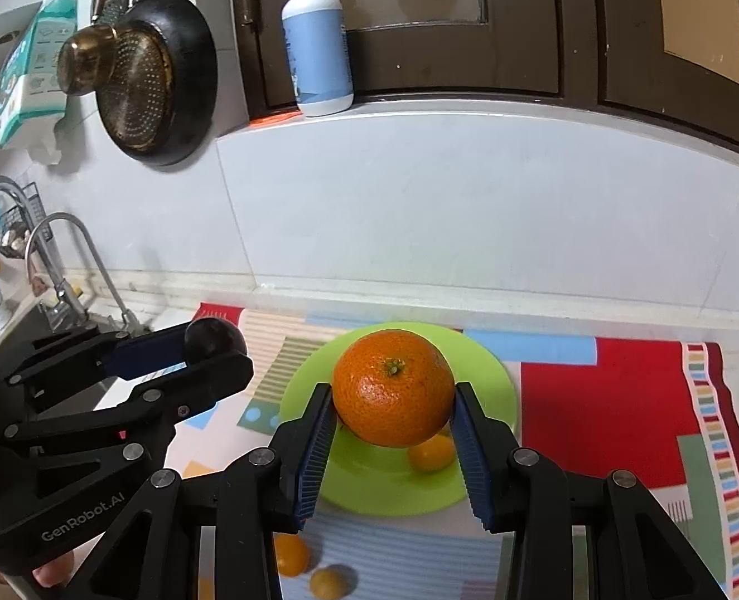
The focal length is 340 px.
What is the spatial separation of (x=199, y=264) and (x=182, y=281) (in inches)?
2.30

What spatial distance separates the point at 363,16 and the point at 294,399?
41.0 cm

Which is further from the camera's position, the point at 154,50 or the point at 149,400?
the point at 154,50

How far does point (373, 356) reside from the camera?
108 millimetres

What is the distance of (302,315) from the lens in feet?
1.39

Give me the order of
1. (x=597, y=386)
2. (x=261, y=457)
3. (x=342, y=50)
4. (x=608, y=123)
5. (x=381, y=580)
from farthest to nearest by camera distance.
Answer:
(x=597, y=386)
(x=342, y=50)
(x=608, y=123)
(x=381, y=580)
(x=261, y=457)

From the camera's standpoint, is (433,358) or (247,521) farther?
(433,358)

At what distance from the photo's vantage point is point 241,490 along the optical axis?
0.07m

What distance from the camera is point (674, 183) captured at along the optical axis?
21.5cm

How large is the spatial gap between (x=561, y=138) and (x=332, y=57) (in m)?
0.22

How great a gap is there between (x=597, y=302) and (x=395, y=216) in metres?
0.24

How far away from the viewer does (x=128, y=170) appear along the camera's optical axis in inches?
15.30

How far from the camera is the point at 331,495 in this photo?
0.23 m

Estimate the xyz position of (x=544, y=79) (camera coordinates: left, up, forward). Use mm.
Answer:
(-171, 222, 259)

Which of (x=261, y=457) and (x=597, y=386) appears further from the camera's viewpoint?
(x=597, y=386)

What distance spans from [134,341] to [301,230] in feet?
0.88

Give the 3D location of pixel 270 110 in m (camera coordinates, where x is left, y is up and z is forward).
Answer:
(0.123, 0.229, 0.359)

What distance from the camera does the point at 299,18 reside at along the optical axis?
23.2 centimetres

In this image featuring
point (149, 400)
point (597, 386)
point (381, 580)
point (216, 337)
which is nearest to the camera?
point (149, 400)

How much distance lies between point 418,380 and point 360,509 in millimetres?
181

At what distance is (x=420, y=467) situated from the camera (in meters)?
0.25

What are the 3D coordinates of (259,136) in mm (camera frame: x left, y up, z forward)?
(117, 169, 317)

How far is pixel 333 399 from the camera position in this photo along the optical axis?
0.11 meters
